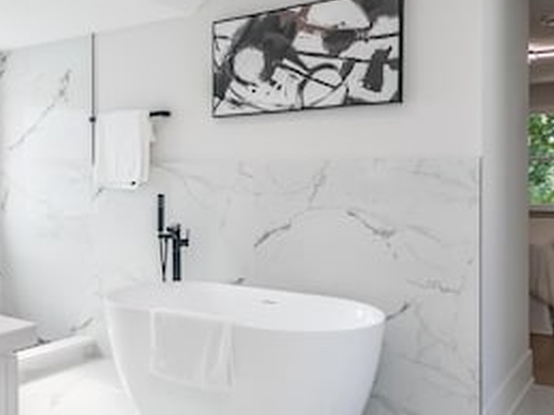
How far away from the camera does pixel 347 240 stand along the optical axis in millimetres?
3025

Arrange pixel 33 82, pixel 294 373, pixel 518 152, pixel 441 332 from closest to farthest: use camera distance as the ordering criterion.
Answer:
pixel 294 373, pixel 441 332, pixel 518 152, pixel 33 82

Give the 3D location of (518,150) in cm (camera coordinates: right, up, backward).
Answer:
(125, 31, -348)

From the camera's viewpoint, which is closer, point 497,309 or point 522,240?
point 497,309

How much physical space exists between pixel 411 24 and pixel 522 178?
121 centimetres

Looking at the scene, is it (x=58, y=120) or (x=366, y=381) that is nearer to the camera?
(x=366, y=381)

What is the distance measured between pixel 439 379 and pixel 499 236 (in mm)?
723

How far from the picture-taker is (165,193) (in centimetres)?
361

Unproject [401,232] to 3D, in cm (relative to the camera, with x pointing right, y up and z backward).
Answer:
(54, -11, -291)

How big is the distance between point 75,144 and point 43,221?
0.62 m

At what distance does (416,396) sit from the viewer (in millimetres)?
2906

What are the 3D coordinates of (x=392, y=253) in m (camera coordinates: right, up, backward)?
(0.50, -0.20, -2.93)

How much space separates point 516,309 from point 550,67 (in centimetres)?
347

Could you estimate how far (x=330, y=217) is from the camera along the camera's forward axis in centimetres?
307

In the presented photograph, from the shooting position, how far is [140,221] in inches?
147

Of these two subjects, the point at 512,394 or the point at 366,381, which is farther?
the point at 512,394

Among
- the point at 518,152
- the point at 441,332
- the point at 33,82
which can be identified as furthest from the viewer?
the point at 33,82

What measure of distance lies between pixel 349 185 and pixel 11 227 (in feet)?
8.68

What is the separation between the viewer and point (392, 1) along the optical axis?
2.83 m

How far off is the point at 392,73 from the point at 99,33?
6.40ft

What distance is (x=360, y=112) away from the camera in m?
2.99

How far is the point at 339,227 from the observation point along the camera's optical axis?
3046 millimetres

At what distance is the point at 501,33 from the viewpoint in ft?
9.97
